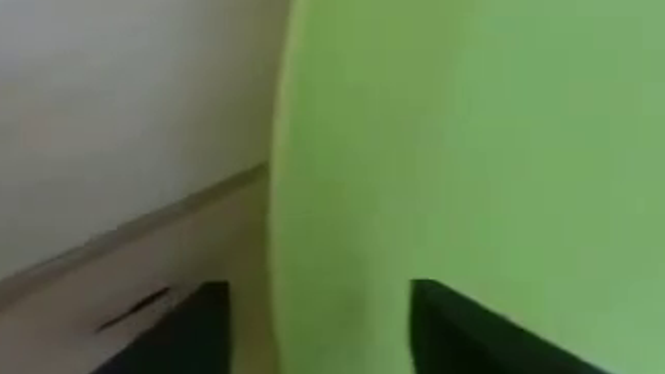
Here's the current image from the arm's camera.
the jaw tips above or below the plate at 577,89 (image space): below
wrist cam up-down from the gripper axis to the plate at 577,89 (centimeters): up 3.1
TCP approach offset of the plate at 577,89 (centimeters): 3.0
